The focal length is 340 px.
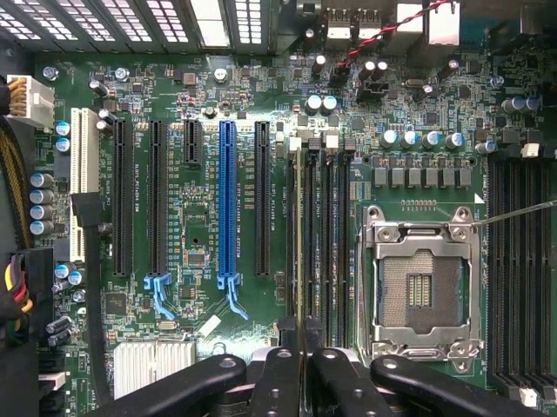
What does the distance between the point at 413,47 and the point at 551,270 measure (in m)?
0.161

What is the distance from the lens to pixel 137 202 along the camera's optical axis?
20.3 centimetres

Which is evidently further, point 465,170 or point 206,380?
point 465,170

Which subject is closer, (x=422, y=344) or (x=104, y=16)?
(x=104, y=16)

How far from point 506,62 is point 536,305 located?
0.501 ft

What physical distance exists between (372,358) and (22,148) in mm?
235

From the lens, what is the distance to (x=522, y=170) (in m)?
0.209

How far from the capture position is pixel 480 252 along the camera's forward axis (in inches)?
8.28

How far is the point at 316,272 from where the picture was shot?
20.4 centimetres

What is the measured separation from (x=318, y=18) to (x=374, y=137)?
0.248 feet

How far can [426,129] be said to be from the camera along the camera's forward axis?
21.0cm

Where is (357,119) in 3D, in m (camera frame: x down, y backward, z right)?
(-0.057, -0.208, 0.048)

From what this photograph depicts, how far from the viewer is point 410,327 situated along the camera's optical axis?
0.673 feet

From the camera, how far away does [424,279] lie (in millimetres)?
207

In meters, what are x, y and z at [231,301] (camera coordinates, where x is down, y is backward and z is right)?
(0.050, -0.192, -0.026)

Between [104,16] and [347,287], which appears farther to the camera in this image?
[347,287]

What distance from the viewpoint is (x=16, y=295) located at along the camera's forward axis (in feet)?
0.509
